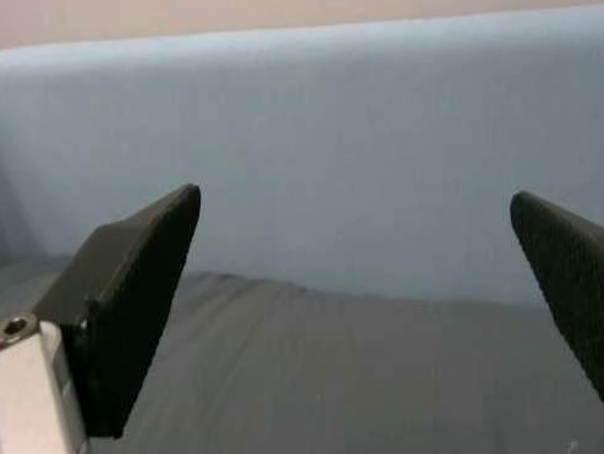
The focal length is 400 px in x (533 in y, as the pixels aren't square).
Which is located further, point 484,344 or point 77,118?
point 77,118

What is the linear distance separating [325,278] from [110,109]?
0.521m

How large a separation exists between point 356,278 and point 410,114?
0.258 metres

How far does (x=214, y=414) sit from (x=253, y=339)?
0.394 ft

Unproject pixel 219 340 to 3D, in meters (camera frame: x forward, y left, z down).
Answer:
(0.600, 0.122, 0.126)

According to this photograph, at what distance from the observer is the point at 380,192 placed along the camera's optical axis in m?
0.711

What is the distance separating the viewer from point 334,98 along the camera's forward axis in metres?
0.691

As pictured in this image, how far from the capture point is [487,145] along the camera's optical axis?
0.640 m

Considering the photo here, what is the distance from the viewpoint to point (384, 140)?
0.684 metres

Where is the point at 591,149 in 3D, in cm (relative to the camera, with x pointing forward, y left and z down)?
(59.7, -46.1, -9.2)

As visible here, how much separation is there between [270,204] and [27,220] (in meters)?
0.634

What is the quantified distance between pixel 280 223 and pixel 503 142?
0.417m

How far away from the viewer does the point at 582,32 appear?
1.849 ft

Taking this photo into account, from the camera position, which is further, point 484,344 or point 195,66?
point 195,66

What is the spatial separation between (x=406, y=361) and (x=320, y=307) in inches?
6.64

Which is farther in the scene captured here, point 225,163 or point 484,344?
point 225,163

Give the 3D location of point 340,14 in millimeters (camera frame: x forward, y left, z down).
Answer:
(764, -77, -316)

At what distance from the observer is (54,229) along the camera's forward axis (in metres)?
0.976

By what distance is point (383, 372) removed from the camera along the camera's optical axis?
0.519 meters

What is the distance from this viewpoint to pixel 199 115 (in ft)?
2.554

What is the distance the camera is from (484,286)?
0.706 meters
